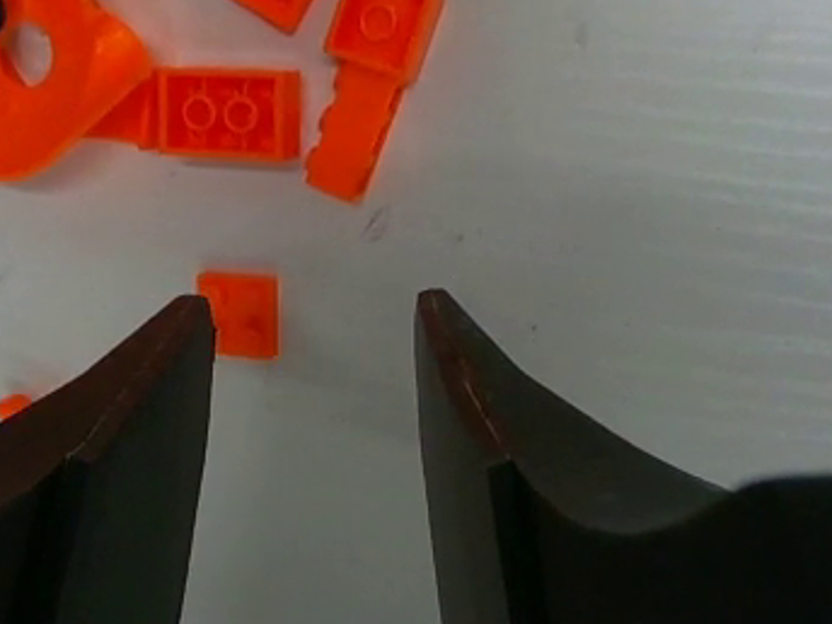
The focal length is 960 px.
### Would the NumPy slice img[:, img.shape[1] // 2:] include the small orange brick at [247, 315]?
No.

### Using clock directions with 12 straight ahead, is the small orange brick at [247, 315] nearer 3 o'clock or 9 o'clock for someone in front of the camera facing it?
3 o'clock.

